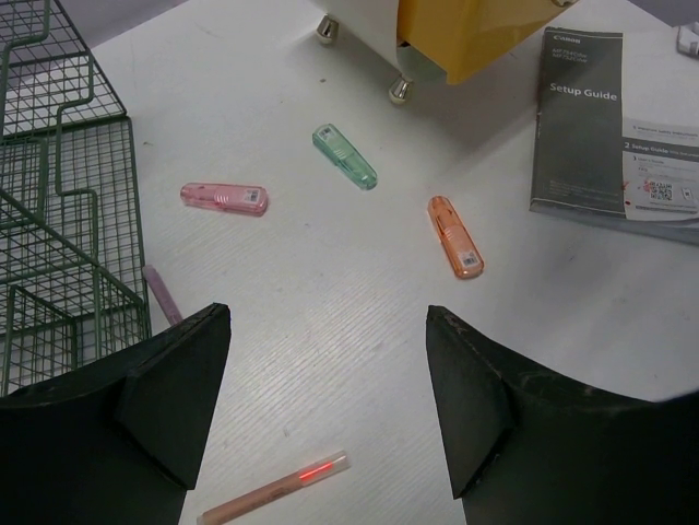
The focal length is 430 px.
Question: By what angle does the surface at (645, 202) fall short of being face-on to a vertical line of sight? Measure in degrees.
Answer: 8 degrees

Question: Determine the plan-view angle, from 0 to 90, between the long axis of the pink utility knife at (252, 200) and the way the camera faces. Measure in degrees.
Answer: 83 degrees

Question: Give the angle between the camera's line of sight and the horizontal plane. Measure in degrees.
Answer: 66 degrees

